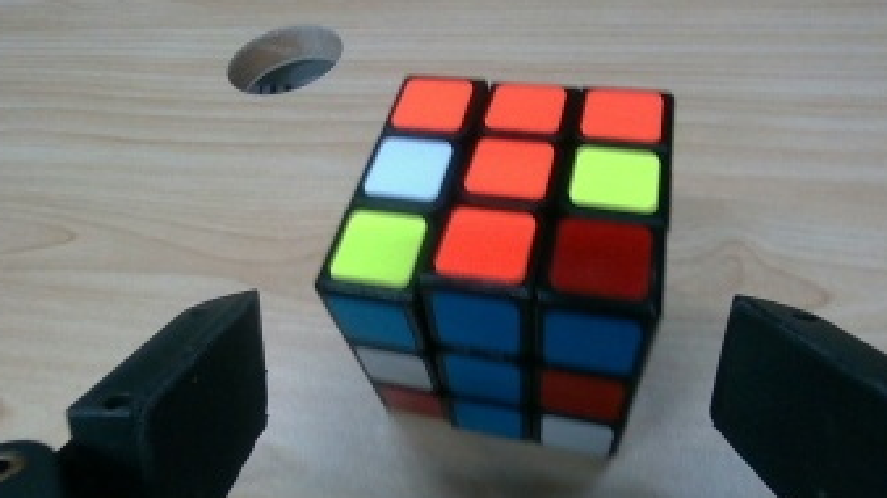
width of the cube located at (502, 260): 55 mm
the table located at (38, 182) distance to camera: 216 mm
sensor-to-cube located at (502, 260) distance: 91 mm
